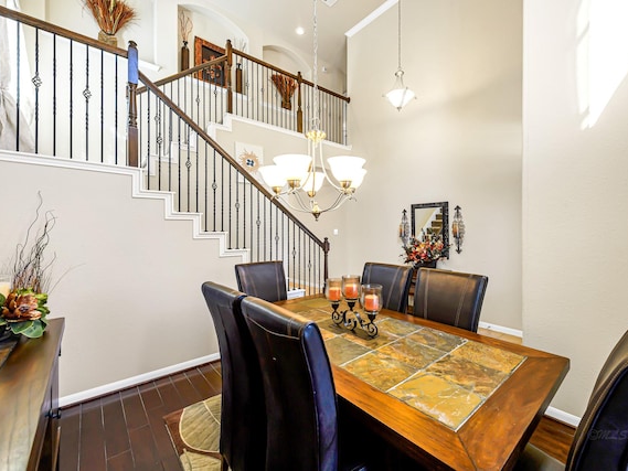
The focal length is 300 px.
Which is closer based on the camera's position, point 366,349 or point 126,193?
point 366,349

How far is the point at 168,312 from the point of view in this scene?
263 cm

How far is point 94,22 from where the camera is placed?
14.5 feet

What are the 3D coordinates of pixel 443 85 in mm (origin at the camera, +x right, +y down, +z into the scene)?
(1845, -2133, 4132)

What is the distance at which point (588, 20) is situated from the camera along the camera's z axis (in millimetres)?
1853

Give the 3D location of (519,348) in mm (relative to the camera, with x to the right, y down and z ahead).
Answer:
(1008, 551, 1406)

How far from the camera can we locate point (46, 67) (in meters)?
4.04

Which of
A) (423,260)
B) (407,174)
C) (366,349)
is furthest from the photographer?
(407,174)

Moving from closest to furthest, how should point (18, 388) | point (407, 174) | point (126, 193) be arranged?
point (18, 388) → point (126, 193) → point (407, 174)

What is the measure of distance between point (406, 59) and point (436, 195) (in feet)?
7.43

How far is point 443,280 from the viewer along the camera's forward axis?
6.46 ft

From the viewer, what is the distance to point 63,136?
3988mm

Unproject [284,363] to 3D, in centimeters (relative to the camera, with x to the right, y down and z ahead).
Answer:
(-9, 42, 97)

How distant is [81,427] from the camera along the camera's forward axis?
6.57ft

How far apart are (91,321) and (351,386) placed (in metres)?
2.16

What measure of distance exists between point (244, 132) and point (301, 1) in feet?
8.85

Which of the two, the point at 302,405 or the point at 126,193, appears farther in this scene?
the point at 126,193

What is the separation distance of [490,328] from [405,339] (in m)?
2.86

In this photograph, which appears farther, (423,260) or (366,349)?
(423,260)

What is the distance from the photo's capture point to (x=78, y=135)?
4092mm

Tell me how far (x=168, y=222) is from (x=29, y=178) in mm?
888

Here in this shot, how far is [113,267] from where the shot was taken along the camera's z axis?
7.76 ft

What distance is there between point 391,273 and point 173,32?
17.1 ft
